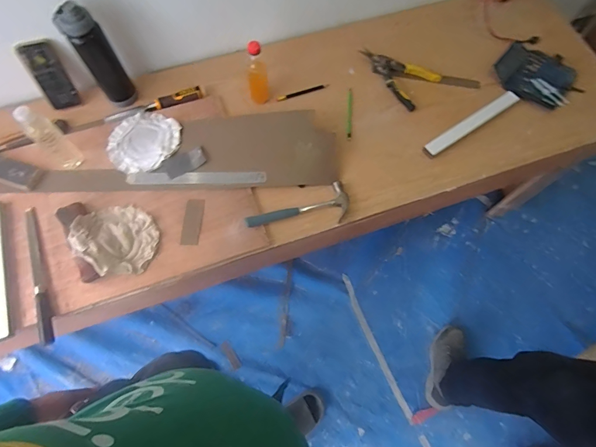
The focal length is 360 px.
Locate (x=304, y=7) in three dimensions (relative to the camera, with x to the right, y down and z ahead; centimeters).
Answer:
(1.8, -61.3, 102.3)

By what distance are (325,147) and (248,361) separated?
0.849 m

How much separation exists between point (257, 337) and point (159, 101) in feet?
2.874

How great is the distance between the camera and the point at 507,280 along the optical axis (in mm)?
1410

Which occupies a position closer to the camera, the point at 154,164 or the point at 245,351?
the point at 154,164

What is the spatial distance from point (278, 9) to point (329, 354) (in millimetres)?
1146

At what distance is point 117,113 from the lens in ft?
3.102

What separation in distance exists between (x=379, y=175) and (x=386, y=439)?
91.2 centimetres

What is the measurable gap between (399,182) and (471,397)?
2.206 feet

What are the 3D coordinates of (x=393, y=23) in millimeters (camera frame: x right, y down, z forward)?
(286, -594, 1071)

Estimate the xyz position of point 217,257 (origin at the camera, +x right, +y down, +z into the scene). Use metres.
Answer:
(-0.181, 0.077, 0.811)

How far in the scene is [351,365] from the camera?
4.297 ft

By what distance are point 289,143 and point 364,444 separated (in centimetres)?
102.1

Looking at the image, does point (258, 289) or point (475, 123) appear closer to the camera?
point (475, 123)

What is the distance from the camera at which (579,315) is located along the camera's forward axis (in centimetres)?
138.3

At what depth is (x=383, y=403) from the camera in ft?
4.114

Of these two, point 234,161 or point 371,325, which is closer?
point 234,161

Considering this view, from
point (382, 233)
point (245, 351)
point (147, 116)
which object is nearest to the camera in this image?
point (147, 116)

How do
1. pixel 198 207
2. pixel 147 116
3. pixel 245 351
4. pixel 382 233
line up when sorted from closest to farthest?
pixel 198 207, pixel 147 116, pixel 245 351, pixel 382 233

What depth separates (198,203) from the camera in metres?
0.849

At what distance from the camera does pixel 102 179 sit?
86.9 cm

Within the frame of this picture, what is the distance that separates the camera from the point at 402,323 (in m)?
1.347

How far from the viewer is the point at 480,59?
1.030 m
